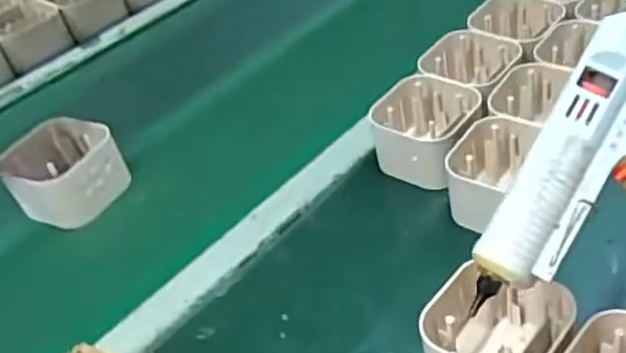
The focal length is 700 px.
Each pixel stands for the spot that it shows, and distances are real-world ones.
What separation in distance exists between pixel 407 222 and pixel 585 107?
0.259m

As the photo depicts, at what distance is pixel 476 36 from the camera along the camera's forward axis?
69.0 cm

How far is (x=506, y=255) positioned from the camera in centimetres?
37.6

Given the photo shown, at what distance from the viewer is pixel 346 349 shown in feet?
1.713

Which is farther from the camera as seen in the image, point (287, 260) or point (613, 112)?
point (287, 260)

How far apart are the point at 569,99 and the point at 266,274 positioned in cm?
30.1

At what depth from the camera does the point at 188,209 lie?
72.2cm

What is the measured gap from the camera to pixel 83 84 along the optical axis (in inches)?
36.61

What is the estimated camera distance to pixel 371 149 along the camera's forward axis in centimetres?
68.2

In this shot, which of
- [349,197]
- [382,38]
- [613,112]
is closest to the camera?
[613,112]

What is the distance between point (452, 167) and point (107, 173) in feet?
1.102

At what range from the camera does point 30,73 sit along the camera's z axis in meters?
0.935

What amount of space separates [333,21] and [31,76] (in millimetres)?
378

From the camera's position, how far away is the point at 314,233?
2.018 feet

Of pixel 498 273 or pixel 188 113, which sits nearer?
pixel 498 273

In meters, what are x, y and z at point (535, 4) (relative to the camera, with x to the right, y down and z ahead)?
(0.237, -0.183, 0.729)

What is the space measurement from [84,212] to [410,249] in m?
0.315

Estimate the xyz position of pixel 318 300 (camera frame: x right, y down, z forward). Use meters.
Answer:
(0.006, 0.100, 0.567)

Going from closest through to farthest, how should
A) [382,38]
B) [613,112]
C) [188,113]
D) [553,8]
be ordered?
[613,112] → [553,8] → [188,113] → [382,38]

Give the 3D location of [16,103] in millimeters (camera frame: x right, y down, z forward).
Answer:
(-342, -84, 889)

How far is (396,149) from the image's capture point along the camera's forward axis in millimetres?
618

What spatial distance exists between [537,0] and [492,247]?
440 millimetres

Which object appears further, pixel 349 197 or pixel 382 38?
pixel 382 38
